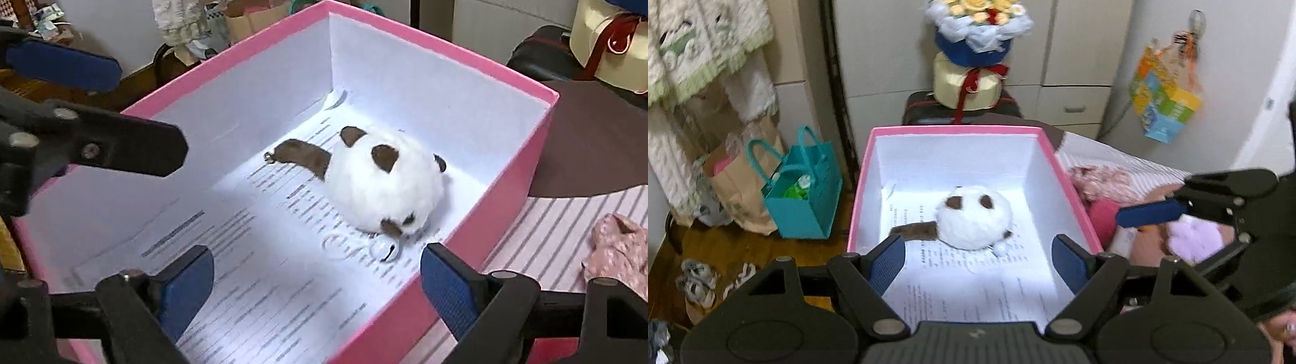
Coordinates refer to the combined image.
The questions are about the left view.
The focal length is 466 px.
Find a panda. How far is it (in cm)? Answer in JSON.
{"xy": [384, 183], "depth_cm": 28.4}
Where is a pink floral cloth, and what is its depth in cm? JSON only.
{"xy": [646, 270], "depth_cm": 21.6}
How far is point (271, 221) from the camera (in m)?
0.34
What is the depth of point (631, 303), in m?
0.07
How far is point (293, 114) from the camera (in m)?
0.41
